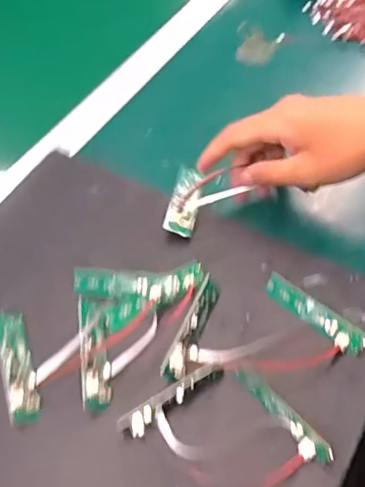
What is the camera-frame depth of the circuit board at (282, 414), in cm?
32.5
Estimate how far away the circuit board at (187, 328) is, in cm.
35.8
